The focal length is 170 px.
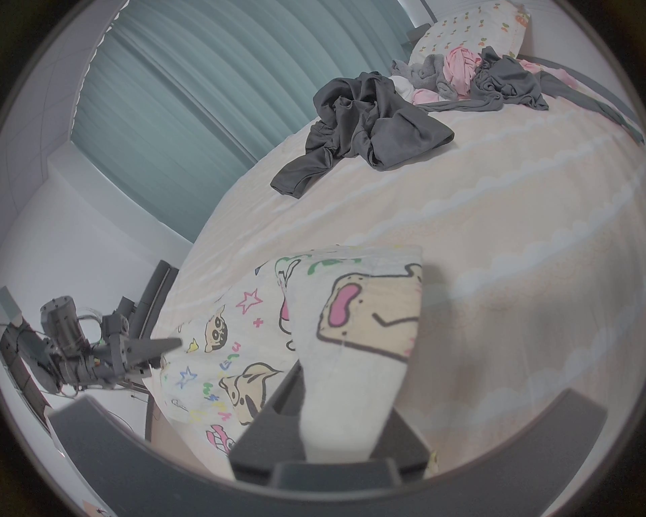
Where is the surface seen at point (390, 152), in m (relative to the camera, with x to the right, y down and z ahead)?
(0.083, -0.132, 0.186)

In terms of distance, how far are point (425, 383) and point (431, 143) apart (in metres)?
0.224

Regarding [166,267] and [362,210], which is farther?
[166,267]

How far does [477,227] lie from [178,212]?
2.598 meters

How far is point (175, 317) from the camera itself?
0.437 m

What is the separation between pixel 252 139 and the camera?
1.225m

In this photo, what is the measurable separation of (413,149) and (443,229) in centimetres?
11.4

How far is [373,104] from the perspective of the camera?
0.213 m

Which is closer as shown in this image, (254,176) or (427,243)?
(427,243)

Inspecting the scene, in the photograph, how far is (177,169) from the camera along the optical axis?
1.339m

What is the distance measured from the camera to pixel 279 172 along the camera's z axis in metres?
0.368

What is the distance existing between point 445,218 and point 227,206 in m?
0.938

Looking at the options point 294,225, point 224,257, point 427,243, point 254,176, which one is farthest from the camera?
point 254,176

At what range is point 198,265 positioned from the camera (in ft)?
1.837

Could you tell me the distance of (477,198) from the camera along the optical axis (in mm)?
114

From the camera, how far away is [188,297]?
0.439 m

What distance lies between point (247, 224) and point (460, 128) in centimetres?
46.5

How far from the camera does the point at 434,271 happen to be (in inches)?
4.40

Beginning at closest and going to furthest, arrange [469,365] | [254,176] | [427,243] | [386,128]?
[469,365]
[427,243]
[386,128]
[254,176]

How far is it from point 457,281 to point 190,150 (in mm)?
2017

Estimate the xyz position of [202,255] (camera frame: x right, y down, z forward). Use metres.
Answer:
(-0.460, -0.012, 0.585)

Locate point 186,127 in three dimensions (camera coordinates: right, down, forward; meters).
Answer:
(-1.186, -1.150, 1.031)

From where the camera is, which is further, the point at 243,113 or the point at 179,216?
the point at 179,216
